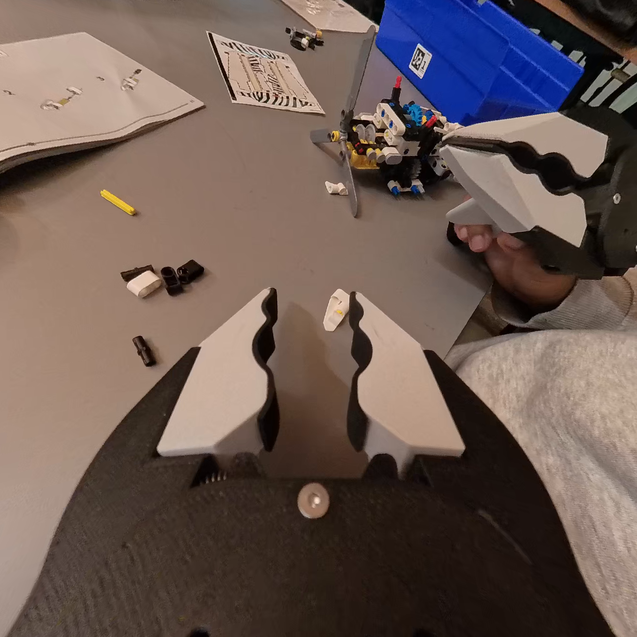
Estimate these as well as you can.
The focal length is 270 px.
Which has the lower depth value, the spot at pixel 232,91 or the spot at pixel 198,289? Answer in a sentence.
Comparing the spot at pixel 232,91 and the spot at pixel 198,289, the smaller distance from the camera belongs to the spot at pixel 198,289.
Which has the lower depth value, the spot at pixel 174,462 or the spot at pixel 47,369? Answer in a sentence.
Comparing the spot at pixel 174,462 and the spot at pixel 47,369, the smaller distance from the camera belongs to the spot at pixel 174,462.
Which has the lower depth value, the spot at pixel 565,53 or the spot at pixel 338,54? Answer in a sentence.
Comparing the spot at pixel 565,53 and the spot at pixel 338,54, the smaller distance from the camera belongs to the spot at pixel 338,54.
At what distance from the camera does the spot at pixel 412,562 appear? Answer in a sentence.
The scene depth at the spot at pixel 412,562 is 4.3 cm.
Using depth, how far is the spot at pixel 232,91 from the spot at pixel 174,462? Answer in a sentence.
The estimated distance from the spot at pixel 174,462 to the spot at pixel 232,91 is 35.1 cm.
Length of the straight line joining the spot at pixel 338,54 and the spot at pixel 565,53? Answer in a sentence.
The straight-line distance between the spot at pixel 338,54 and the spot at pixel 565,53 is 175.4 cm.
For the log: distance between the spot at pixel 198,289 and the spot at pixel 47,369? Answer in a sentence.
From the spot at pixel 198,289 to the spot at pixel 47,369 it is 7.6 cm.
